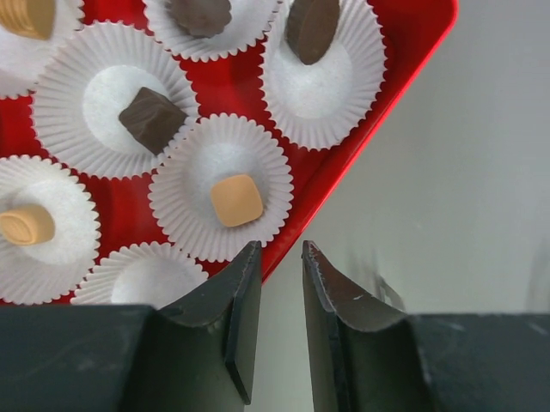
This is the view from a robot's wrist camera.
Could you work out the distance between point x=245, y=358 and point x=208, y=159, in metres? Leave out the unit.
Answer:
0.110
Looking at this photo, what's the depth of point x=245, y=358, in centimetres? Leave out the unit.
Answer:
8.9
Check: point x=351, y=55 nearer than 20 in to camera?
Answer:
Yes
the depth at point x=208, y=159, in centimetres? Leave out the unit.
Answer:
17.3
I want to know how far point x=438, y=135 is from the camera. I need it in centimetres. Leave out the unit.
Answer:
21.1
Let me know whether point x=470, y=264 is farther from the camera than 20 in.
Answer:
No
